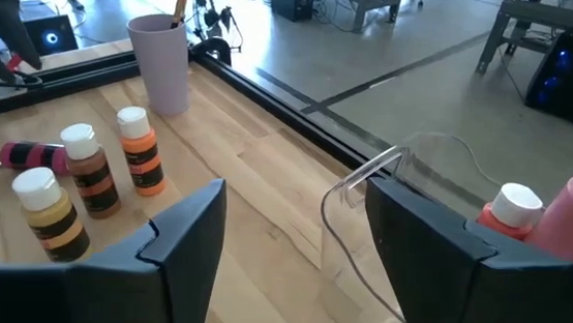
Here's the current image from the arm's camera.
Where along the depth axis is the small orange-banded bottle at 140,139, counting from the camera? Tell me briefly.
Its depth is about 33 cm.
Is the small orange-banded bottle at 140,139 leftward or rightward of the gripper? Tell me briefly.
Left for the small orange-banded bottle at 140,139.
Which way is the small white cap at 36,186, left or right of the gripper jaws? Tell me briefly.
I'm going with left.
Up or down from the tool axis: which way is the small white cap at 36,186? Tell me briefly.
Go down.
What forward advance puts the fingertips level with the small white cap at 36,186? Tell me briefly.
Around 12 cm to go.
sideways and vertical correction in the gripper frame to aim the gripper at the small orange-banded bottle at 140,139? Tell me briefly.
Shift 14 cm left and 6 cm down.
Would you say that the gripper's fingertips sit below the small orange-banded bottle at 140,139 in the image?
Yes.
